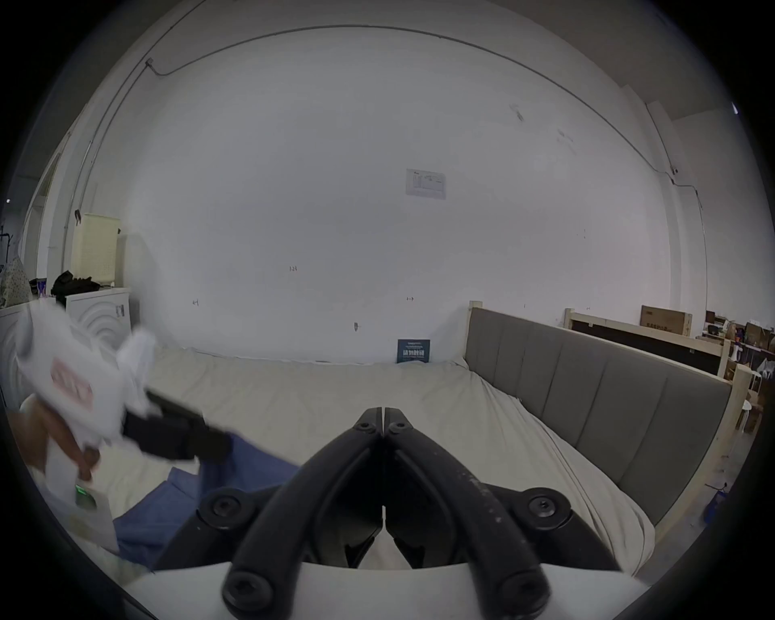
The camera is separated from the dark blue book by 1207 millimeters.
